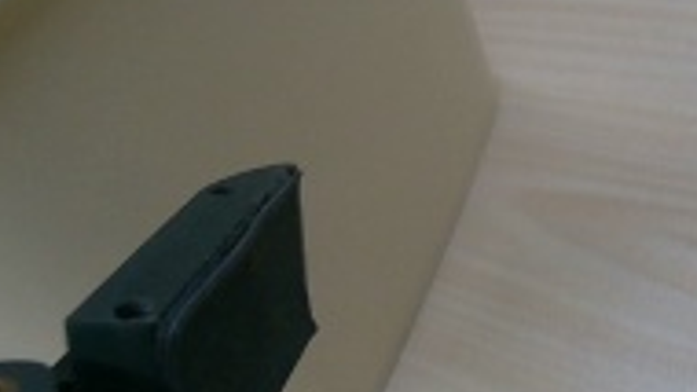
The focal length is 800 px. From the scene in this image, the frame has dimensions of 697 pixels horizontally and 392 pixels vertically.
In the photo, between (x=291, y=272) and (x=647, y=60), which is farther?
(x=647, y=60)

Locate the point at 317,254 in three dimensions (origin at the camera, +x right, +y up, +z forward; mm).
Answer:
(-6, -12, 172)

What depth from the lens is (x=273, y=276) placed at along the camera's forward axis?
0.296 ft

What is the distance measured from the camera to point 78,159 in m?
0.123

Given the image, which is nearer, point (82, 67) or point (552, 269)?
point (82, 67)

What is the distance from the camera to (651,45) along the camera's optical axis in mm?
229

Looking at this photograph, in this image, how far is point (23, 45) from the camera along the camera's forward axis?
4.43 inches

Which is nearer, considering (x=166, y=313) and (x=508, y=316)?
(x=166, y=313)

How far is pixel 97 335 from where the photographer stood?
0.071 m

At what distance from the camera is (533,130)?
229mm

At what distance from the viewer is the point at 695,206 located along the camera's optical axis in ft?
0.629

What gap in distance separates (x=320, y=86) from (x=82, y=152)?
0.055m

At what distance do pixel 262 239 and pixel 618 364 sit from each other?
119 mm

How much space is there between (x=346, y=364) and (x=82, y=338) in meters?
0.121

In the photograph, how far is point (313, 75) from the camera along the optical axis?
163 millimetres

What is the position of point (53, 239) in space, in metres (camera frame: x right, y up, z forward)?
(-0.041, -0.006, 0.125)

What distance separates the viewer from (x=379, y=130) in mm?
185

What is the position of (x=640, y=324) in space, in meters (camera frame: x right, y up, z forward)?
(0.069, -0.031, 0.181)

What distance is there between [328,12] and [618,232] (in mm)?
93

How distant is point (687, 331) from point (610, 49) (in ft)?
0.322

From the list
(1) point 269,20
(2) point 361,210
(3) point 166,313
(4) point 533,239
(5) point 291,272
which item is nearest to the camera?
(3) point 166,313

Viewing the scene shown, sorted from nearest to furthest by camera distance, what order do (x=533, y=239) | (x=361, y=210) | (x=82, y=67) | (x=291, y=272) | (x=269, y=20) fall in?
(x=291, y=272)
(x=82, y=67)
(x=269, y=20)
(x=361, y=210)
(x=533, y=239)
